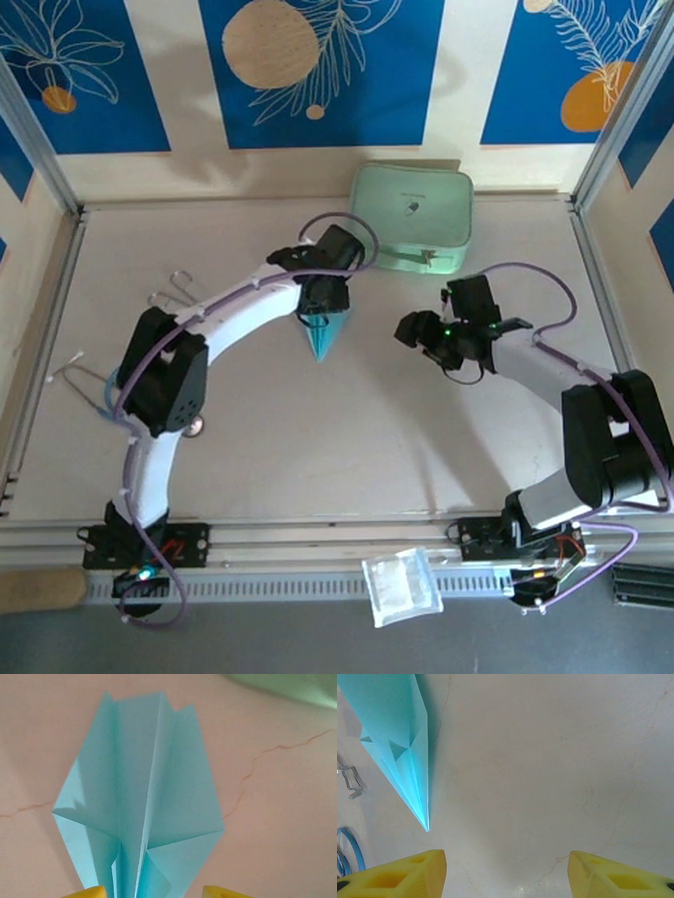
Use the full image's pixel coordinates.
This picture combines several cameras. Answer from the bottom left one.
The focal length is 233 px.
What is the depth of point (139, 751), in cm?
16.7
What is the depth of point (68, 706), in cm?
17.9
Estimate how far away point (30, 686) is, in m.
0.177
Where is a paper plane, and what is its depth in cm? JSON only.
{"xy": [141, 800], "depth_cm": 16.0}
